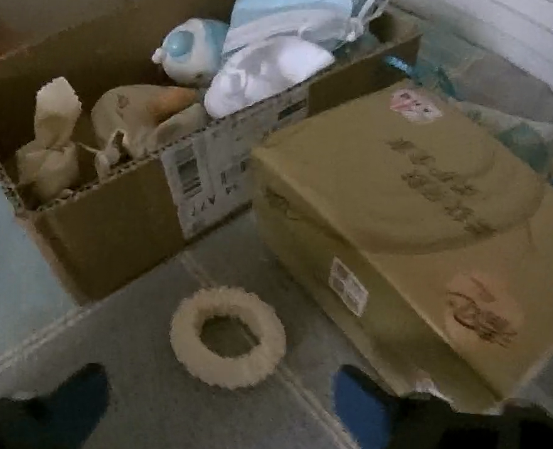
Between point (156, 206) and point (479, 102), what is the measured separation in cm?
22.4

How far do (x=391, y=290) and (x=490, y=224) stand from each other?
0.150 feet

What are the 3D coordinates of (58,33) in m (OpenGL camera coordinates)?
(-0.120, 0.112, -0.230)

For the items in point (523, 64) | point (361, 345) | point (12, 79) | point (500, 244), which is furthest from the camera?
point (523, 64)

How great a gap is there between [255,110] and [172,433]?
0.437 ft

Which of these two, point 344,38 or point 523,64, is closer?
point 344,38

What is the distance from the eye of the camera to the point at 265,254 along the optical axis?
0.218 metres

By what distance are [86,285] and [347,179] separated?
0.116 meters

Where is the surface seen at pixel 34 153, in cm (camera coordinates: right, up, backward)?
(-11.3, 3.6, -19.8)

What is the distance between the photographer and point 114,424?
167 millimetres

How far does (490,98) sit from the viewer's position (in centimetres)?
29.0

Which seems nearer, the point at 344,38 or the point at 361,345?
the point at 361,345

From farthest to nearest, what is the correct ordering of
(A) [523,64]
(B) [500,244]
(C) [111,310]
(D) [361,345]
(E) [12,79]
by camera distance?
1. (A) [523,64]
2. (E) [12,79]
3. (C) [111,310]
4. (D) [361,345]
5. (B) [500,244]

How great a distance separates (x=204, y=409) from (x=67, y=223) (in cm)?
8.9

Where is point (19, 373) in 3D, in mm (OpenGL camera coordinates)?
(-114, -66, -178)

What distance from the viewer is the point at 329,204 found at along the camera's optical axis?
15.9 cm

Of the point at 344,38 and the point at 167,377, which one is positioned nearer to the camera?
the point at 167,377

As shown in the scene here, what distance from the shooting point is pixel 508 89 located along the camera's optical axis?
0.299 metres

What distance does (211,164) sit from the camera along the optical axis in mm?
190

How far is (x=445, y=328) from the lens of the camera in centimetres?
13.0

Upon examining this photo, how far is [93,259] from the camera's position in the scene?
0.588 ft

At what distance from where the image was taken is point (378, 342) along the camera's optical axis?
0.536ft

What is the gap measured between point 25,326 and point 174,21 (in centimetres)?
20.3
